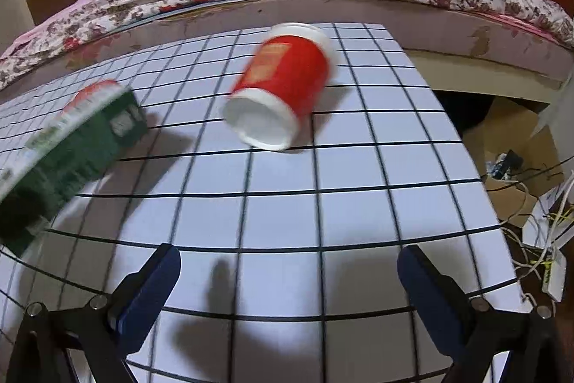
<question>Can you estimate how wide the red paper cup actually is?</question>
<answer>55 mm</answer>
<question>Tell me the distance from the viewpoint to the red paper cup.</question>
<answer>157 mm</answer>
